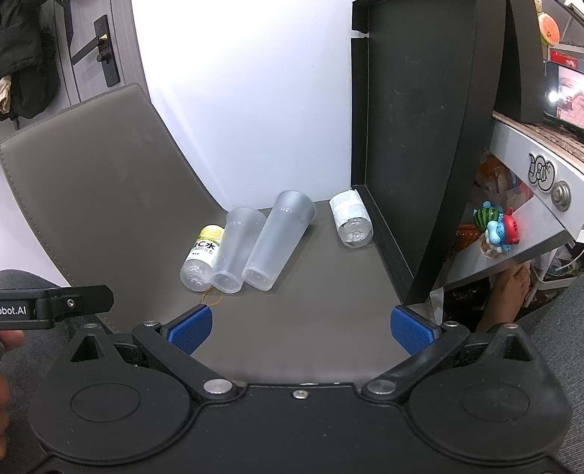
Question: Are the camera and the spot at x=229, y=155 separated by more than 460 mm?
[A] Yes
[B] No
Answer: A

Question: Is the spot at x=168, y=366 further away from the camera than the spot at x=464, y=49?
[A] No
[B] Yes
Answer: A

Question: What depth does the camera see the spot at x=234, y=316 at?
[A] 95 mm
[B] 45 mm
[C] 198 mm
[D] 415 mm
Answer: D

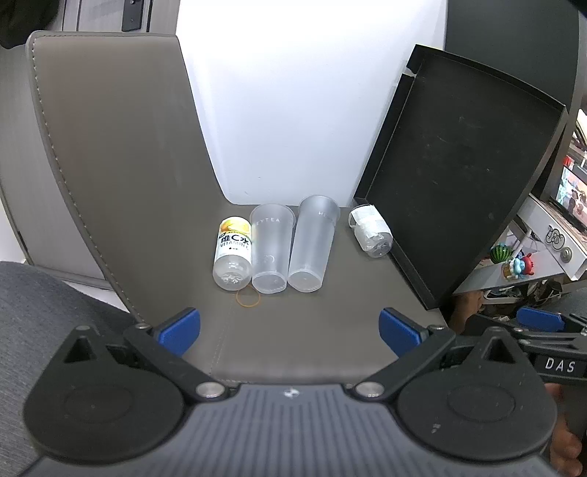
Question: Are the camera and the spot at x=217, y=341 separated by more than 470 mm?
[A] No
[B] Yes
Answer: A

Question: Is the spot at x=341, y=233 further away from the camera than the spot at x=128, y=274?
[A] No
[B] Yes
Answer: B

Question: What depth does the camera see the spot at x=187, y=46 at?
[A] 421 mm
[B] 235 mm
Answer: A

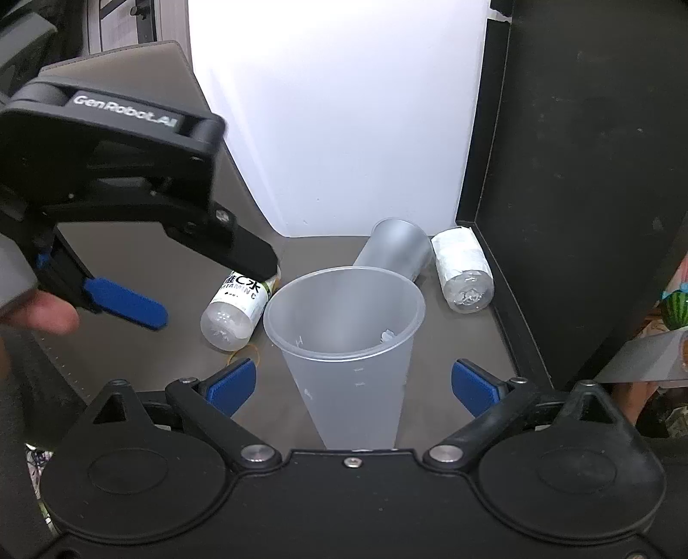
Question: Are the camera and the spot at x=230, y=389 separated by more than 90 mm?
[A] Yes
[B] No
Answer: A

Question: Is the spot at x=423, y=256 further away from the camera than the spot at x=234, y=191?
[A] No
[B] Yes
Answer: A

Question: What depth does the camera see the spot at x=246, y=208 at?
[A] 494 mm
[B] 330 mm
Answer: A

